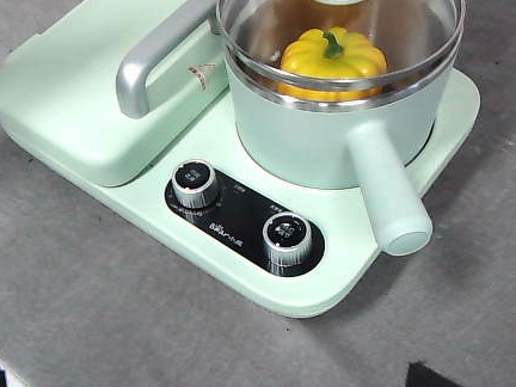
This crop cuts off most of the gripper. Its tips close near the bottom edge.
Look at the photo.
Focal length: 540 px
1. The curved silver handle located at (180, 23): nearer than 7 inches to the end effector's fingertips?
No
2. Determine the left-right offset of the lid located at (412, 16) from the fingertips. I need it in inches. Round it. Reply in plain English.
The off-center distance of the lid located at (412, 16) from the gripper centerline is 6 inches to the right.
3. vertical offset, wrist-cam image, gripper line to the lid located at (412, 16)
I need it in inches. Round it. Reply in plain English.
Aligning the fingers with the lid located at (412, 16), as seen in the wrist camera, takes a vertical move of 4 inches up.
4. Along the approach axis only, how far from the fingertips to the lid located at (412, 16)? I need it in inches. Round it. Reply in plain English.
The lid located at (412, 16) lies ahead of the gripper tips, along the gripper axis, by 12 inches.
